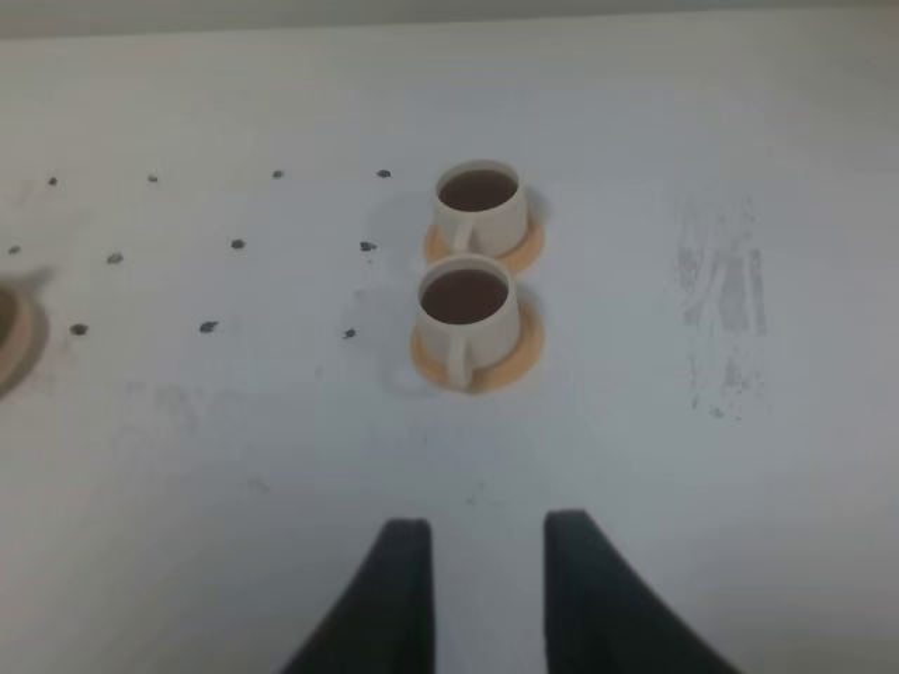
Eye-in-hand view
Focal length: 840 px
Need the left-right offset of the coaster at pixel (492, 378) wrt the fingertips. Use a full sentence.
Centering the tool tip on the coaster at pixel (492, 378) calls for a sideways translation of 2.1 centimetres to the right.

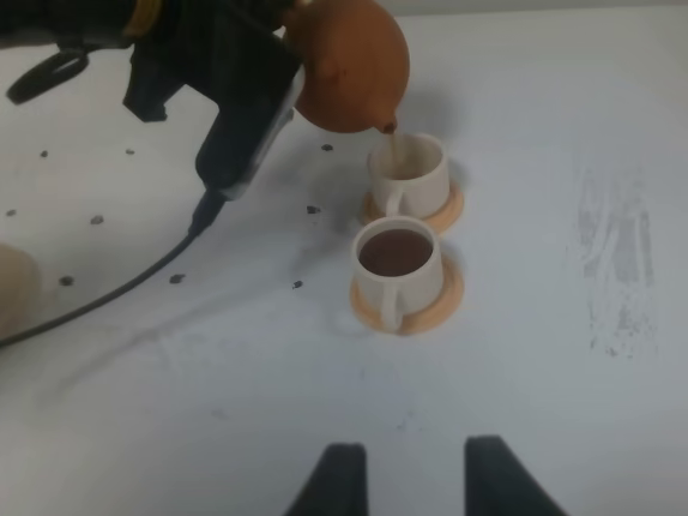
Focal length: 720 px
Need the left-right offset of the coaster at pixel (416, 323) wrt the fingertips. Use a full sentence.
Centering the tool tip on the coaster at pixel (416, 323) calls for a sideways translation of 1.8 centimetres to the right.

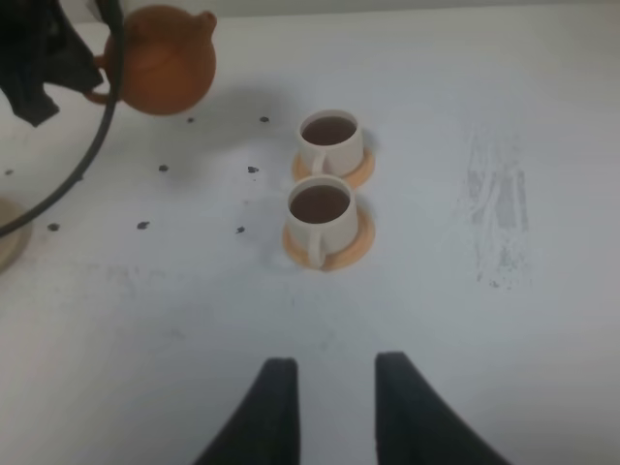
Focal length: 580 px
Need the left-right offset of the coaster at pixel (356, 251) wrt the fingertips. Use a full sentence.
Centering the tool tip on the coaster at pixel (356, 251) calls for a sideways translation of 3.3 centimetres to the right.

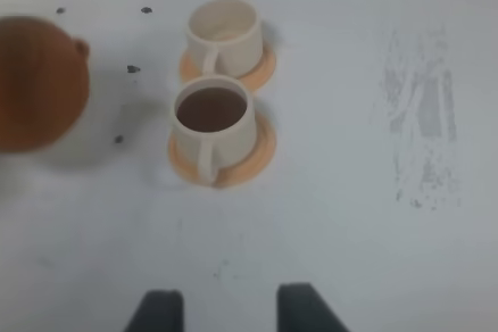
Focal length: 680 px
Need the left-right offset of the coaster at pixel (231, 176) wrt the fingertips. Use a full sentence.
Centering the tool tip on the coaster at pixel (231, 176) calls for a sideways translation of 1.8 centimetres to the right.

